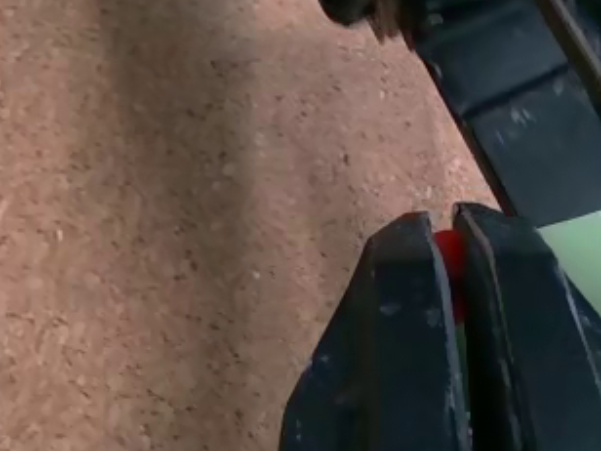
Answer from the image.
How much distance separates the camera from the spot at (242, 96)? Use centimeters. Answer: 21.1 cm
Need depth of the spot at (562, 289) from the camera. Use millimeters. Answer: 74 mm
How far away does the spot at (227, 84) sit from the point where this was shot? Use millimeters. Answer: 208 mm
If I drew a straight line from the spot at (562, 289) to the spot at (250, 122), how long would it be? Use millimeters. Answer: 144 mm
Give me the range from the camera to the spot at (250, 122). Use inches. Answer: 8.2 in
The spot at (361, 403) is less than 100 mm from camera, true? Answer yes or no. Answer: yes
